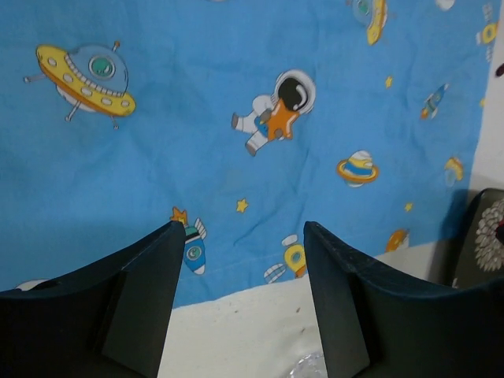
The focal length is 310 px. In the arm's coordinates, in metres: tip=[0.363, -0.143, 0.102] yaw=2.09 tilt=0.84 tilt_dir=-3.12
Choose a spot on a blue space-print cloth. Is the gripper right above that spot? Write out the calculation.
Blue space-print cloth: at (240, 120)
Spot straight below the gripper: (191, 197)
Offset right in the picture ≈ 0.038 m
Offset up in the picture ≈ 0.056 m
Picture right, in the arm's axes = (cos(yaw), sin(yaw)) = (cos(2.09), sin(2.09)) = (-0.496, 0.868)
Picture up, in the arm's axes = (-sin(yaw), cos(yaw)) = (-0.868, -0.496)
Move = offset right × picture right + offset up × picture up = 0.038 × (-0.496, 0.868) + 0.056 × (-0.868, -0.496) = (-0.067, 0.005) m
Goal = tip + move = (0.363, -0.143) + (-0.067, 0.005) = (0.296, -0.138) m
Distance to move = √((-0.067)² + 0.005²) = 0.067 m
Lined up (within 0.02 m)? 0.067 ≥ 0.02, so no
